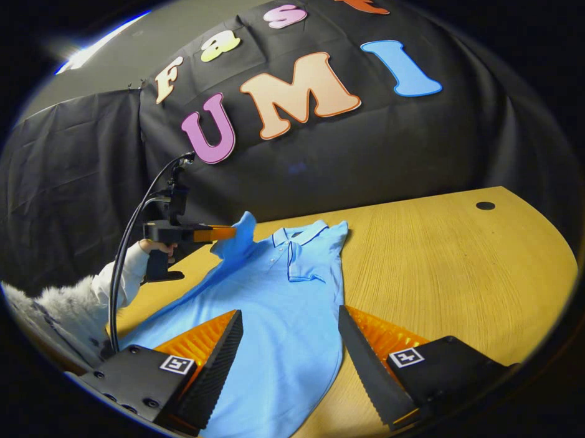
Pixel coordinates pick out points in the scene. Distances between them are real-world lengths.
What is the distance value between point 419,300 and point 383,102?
57.7cm

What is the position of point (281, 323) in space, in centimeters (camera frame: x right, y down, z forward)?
(-1.4, 16.2, 23.8)

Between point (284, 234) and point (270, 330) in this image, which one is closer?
point (270, 330)

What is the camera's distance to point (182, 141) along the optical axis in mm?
745

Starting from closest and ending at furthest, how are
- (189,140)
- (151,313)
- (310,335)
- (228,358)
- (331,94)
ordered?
(228,358), (310,335), (151,313), (331,94), (189,140)

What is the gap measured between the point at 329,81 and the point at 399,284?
2.109 ft

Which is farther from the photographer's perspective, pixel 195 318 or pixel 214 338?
pixel 195 318

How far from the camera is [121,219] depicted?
0.687 meters

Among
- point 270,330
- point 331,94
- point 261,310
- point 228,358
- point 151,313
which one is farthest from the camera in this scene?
point 331,94

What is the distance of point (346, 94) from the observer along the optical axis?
480 mm

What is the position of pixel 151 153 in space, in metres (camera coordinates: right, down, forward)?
(-0.766, -0.419, 0.836)

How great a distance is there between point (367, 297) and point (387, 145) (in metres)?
0.488

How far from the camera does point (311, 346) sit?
18.6 cm

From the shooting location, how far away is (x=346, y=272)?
311 mm

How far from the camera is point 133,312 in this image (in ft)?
1.075

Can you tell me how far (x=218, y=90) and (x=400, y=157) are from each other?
719mm

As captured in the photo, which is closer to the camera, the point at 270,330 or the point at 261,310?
the point at 270,330

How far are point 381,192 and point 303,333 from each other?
0.523m

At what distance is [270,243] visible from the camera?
0.534 meters

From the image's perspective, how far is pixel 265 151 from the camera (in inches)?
25.78

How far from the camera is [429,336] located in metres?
0.135

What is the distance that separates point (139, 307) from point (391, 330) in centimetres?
55.0

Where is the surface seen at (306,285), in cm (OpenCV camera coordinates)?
(2.4, 12.4, 31.0)
